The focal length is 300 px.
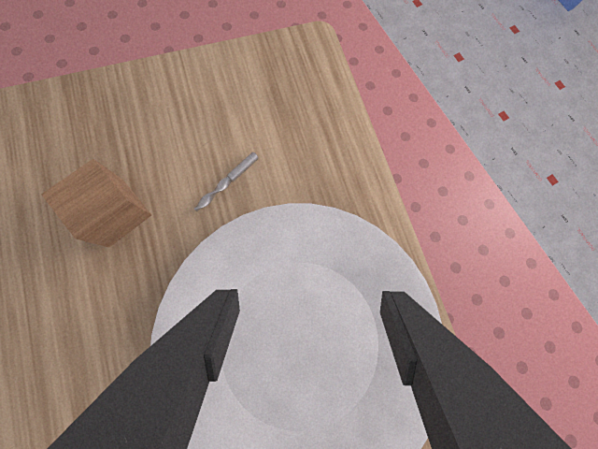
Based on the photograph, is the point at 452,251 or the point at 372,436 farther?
the point at 452,251

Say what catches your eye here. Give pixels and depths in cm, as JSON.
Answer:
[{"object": "plate", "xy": [303, 332], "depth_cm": 22.5}, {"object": "cube", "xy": [96, 205], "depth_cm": 20.1}]

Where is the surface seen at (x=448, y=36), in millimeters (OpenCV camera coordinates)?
(668, -843, 1348)

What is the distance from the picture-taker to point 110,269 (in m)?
0.23

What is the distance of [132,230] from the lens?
0.24 meters

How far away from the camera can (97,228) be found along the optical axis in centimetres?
20.4

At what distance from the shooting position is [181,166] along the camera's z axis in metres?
0.25

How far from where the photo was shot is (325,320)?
8.95 inches

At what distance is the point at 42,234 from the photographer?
23.3cm

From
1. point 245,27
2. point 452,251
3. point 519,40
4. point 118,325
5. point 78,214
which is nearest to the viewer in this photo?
point 78,214

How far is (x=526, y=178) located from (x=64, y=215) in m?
1.49

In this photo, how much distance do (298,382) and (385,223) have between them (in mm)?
140

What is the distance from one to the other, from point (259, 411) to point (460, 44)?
1645 millimetres

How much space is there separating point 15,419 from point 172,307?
12.9cm

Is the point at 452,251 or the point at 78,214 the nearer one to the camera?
the point at 78,214

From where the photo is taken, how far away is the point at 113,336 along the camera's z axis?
22.0 centimetres

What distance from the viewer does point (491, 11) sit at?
54.80 inches

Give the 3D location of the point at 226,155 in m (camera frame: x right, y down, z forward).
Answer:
(-0.062, -0.058, 0.256)
